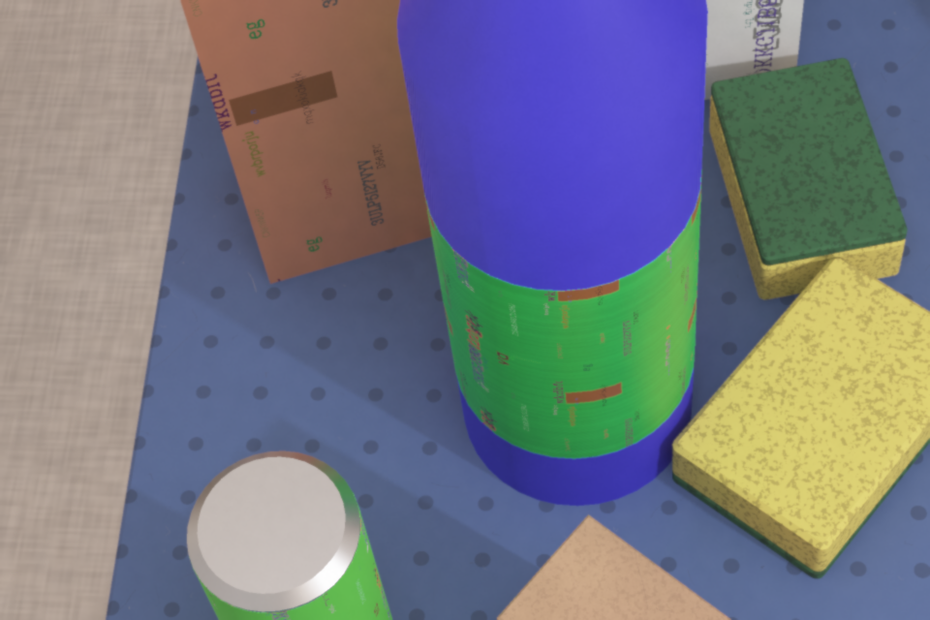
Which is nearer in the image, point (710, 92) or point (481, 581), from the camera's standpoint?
point (481, 581)

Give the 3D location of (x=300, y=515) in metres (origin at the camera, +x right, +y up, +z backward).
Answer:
(-0.049, -0.062, -0.590)

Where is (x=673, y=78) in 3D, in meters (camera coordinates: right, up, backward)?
(0.057, 0.063, -0.536)

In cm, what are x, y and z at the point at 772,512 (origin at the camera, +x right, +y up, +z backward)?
(10.9, -7.2, -69.2)

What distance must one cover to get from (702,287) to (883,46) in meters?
0.142

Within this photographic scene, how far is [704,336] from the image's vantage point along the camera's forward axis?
0.763 metres

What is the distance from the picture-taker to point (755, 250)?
0.756 m

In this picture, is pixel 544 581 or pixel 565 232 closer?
pixel 565 232

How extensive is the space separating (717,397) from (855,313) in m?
0.063

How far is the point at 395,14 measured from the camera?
2.216ft

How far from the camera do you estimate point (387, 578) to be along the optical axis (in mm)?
722

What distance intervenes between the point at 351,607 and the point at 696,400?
199 millimetres

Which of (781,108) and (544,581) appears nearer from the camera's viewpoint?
(544,581)

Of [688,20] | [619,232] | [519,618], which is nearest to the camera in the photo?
[688,20]

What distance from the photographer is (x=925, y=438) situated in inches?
28.31

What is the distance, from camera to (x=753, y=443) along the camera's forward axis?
70.6 cm

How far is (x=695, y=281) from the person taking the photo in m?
0.654

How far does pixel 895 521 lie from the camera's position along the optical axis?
717mm

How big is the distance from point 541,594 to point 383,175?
7.63 inches

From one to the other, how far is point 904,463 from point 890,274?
0.089 m

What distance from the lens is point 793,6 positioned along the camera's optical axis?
772mm

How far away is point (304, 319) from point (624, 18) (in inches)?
11.61

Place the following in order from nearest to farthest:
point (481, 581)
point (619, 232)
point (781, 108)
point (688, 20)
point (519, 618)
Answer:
point (688, 20), point (619, 232), point (519, 618), point (481, 581), point (781, 108)
